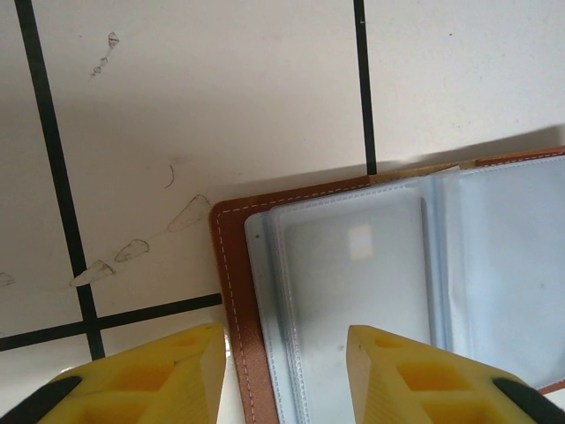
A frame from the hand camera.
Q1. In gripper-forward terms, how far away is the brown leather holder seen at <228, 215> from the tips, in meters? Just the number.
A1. 0.026

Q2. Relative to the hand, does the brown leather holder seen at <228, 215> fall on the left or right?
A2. left

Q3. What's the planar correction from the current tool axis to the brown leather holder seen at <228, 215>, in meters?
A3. left: 0.018, then up: 0.024

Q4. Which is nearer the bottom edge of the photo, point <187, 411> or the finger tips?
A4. point <187, 411>

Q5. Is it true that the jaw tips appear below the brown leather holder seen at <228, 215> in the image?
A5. yes

